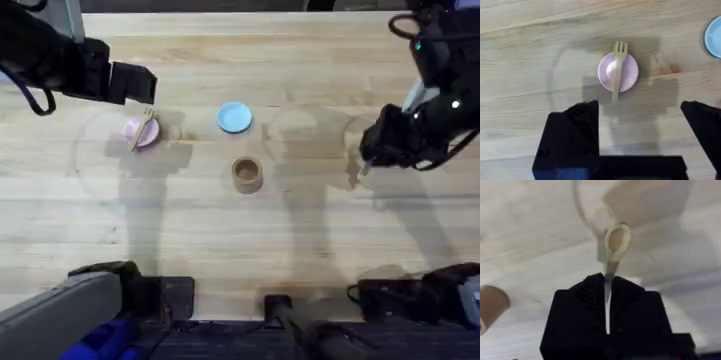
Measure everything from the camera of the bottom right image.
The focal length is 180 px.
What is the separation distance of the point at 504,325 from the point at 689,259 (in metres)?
0.346

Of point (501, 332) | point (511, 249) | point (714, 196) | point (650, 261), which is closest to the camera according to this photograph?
point (714, 196)

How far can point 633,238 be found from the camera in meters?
0.239

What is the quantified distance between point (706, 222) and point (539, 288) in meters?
0.259

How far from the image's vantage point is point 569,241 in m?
0.255

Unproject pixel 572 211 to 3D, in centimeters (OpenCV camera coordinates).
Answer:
(-3.5, -7.5, 23.4)

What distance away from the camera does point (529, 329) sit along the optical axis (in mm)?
355

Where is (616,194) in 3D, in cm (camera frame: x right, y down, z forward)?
(1.9, -9.0, 21.6)

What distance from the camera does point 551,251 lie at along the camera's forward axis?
268mm

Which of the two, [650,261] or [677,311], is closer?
[650,261]

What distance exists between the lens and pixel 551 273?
28.6 cm

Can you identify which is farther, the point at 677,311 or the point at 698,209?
the point at 677,311

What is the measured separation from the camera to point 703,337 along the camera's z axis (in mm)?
301

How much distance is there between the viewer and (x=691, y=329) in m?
0.297

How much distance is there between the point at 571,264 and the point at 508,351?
0.880 feet

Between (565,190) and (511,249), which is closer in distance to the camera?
(565,190)

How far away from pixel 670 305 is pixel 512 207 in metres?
0.265

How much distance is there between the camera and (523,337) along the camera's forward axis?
36.9 cm

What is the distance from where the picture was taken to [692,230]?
0.733 feet

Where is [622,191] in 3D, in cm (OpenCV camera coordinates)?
(2.6, -9.3, 21.4)

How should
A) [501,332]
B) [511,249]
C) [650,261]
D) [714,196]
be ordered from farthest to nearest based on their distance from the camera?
[501,332]
[511,249]
[650,261]
[714,196]

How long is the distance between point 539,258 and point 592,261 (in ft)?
0.260

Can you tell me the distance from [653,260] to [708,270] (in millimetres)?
74
